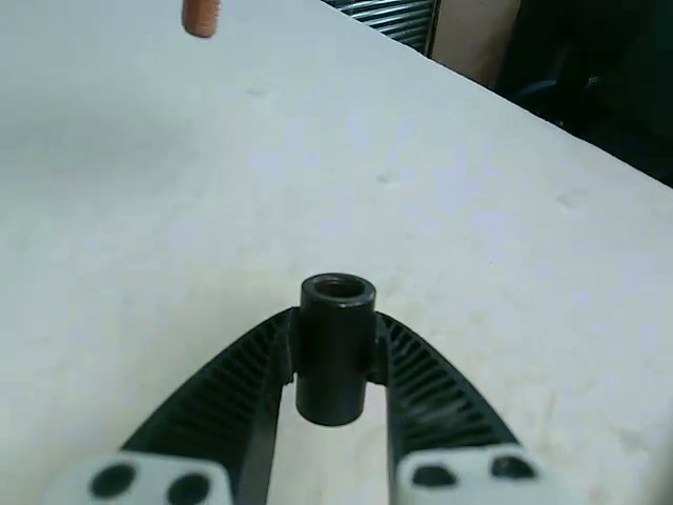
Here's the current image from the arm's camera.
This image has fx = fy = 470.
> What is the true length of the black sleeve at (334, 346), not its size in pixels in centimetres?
I'd put the black sleeve at (334, 346) at 4.3cm.
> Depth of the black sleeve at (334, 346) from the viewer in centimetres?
Maybe 12.5cm.
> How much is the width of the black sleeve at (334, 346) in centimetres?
Something like 2.3cm.
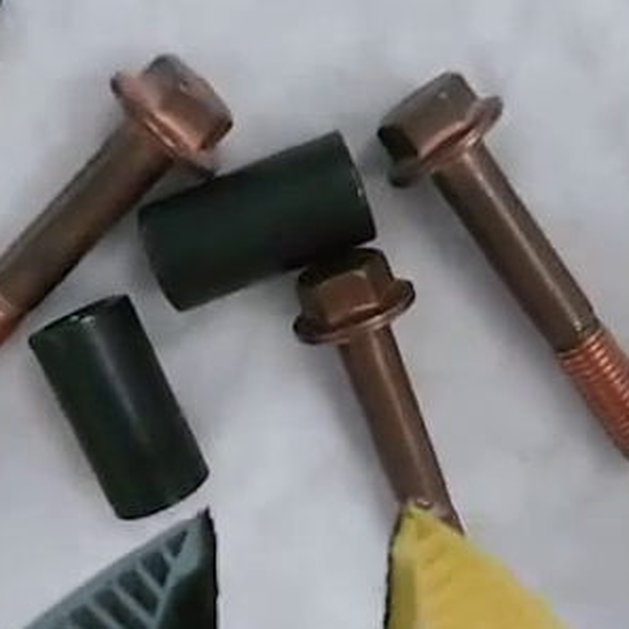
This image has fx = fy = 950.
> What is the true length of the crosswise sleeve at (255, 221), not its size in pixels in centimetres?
I'd put the crosswise sleeve at (255, 221) at 3.7cm.
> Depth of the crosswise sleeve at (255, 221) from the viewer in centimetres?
Maybe 15.4cm.
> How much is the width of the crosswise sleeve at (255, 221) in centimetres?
Something like 1.8cm.
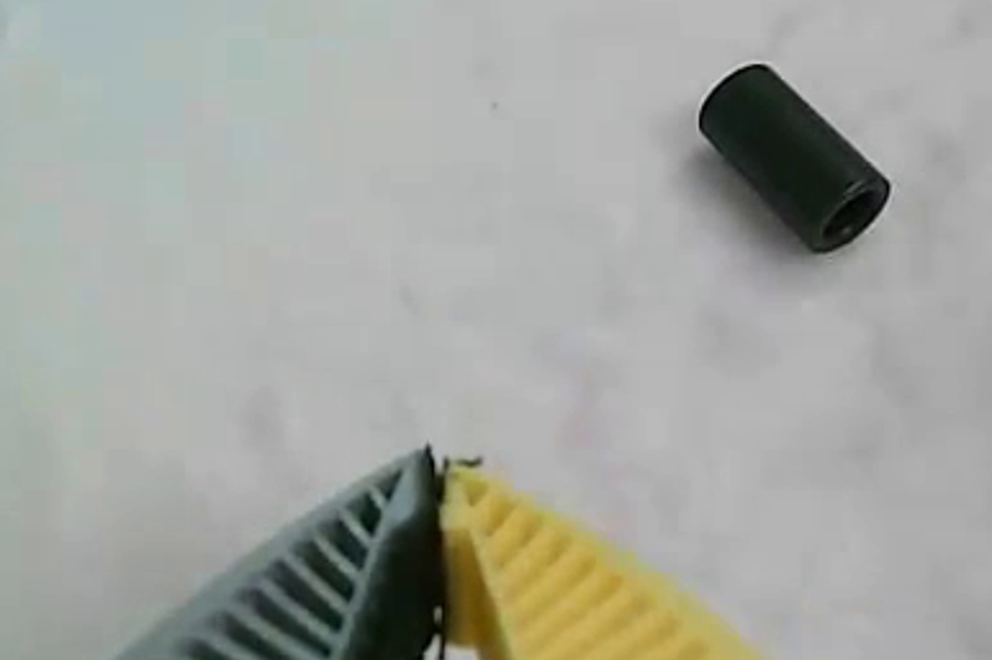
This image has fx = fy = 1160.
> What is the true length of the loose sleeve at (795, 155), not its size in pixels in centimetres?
I'd put the loose sleeve at (795, 155) at 3.7cm.
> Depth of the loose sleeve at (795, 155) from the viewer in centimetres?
Maybe 20.3cm.
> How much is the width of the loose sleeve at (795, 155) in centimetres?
Something like 1.7cm.
